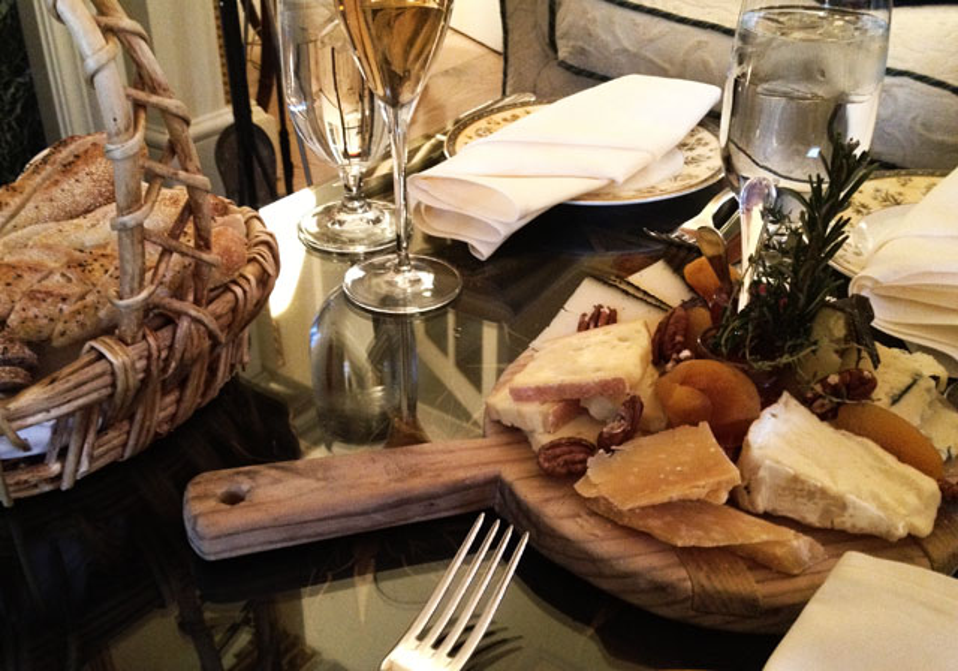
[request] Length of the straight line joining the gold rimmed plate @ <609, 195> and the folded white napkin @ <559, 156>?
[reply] 4.0 cm
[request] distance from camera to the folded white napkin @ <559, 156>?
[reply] 88.0 cm
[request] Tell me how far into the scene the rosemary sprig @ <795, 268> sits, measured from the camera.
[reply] 65.3 cm
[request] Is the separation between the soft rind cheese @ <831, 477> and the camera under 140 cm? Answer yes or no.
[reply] Yes
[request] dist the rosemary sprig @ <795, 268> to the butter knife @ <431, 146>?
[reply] 40.2 cm
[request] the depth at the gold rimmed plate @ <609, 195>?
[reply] 87.9 cm
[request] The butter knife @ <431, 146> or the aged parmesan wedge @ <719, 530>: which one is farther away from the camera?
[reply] The butter knife
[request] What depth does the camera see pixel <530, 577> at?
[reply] 61.2 cm
